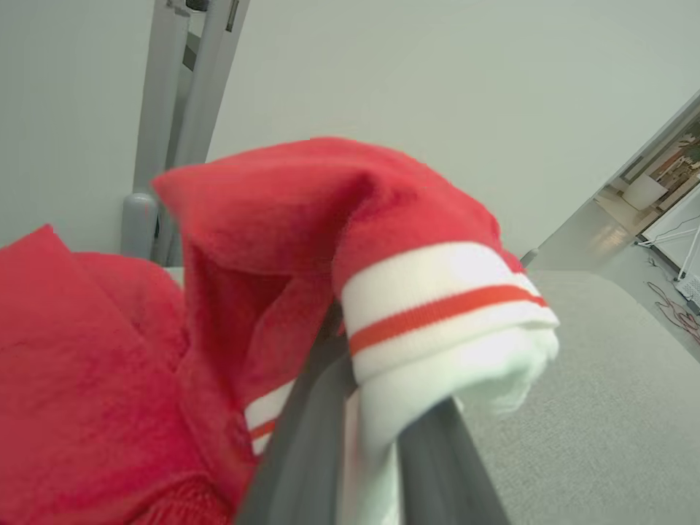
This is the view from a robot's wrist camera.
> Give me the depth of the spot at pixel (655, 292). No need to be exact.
Maybe 229 centimeters.
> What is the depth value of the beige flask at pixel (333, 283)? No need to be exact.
No beige flask in view, so I can't say.
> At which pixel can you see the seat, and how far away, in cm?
(619, 378), 44 centimeters
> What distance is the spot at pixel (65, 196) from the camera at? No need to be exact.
About 45 centimeters.
